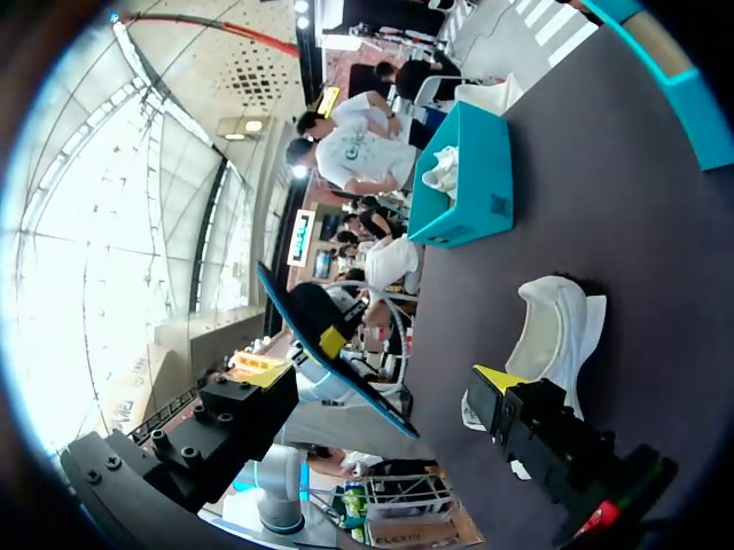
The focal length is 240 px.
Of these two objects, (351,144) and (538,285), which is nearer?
(538,285)

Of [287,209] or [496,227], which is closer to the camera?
[496,227]

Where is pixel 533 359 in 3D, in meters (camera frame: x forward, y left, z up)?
(0.271, -0.204, -0.105)

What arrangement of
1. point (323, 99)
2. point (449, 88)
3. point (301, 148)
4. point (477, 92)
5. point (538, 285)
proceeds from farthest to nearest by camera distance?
point (323, 99)
point (449, 88)
point (301, 148)
point (477, 92)
point (538, 285)

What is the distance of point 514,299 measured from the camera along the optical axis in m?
0.42

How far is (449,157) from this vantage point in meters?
0.58

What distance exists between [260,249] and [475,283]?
720.0cm

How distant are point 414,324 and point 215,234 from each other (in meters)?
6.35

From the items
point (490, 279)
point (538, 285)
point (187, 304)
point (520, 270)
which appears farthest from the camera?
point (187, 304)

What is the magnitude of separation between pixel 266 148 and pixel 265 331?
5607mm

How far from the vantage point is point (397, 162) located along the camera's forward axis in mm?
1403

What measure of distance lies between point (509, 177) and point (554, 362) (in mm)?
408

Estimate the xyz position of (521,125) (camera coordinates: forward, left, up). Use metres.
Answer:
(0.399, -0.313, 0.357)

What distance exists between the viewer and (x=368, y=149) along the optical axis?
1.35 meters

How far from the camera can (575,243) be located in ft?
0.91

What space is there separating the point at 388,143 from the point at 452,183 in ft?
3.26

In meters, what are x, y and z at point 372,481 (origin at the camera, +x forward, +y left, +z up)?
(1.616, 0.105, -1.794)

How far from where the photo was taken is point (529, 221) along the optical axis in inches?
15.46

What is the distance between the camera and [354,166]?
1345 mm

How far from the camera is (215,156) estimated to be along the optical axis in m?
4.65

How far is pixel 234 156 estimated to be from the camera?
5.12 meters

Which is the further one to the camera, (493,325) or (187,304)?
(187,304)

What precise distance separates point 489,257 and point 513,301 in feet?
0.48
